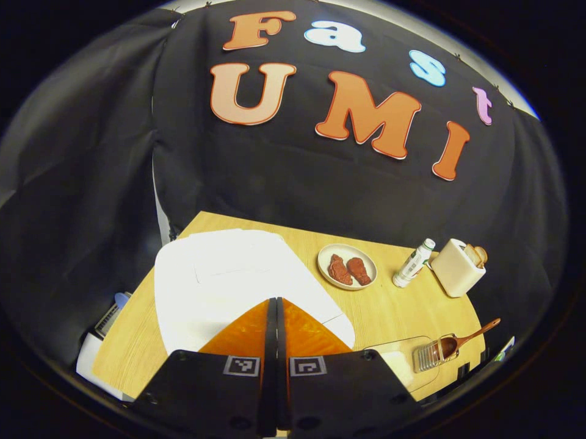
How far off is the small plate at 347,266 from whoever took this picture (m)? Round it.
0.56 meters

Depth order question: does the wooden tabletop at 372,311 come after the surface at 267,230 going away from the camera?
no

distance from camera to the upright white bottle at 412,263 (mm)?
479 millimeters

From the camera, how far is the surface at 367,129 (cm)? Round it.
57 centimeters

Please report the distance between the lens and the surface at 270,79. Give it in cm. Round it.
48 centimeters

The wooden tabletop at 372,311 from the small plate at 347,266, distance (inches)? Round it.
7 inches

